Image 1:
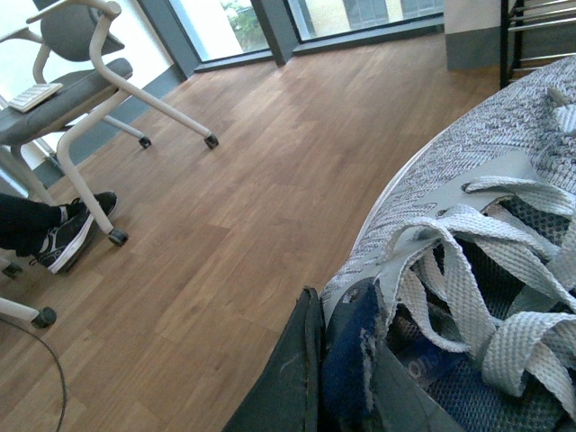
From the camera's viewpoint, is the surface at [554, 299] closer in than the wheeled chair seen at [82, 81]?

yes

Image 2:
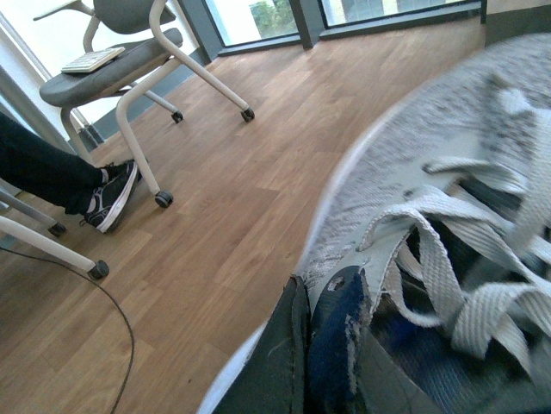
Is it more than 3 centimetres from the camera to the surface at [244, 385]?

yes

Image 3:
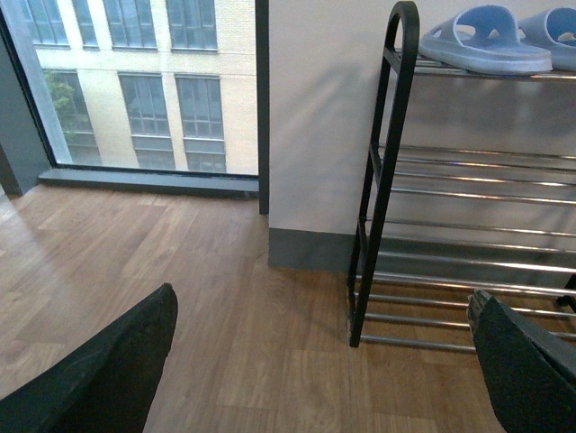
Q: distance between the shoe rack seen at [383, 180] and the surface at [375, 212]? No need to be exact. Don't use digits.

five centimetres

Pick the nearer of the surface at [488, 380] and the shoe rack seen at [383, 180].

the surface at [488, 380]

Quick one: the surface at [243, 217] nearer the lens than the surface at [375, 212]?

no

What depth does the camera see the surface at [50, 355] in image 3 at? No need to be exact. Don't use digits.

sixty-eight centimetres

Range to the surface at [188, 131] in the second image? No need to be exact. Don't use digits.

one hundred sixty-five centimetres

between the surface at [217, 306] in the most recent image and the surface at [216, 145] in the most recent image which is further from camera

the surface at [216, 145] in the most recent image

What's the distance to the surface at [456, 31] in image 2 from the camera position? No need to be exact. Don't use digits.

one hundred twenty-eight centimetres

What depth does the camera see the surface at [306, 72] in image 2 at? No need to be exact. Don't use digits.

one hundred sixty-three centimetres

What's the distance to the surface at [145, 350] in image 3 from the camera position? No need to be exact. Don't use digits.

eight centimetres

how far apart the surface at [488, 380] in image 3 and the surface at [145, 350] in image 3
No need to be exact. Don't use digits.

eight centimetres

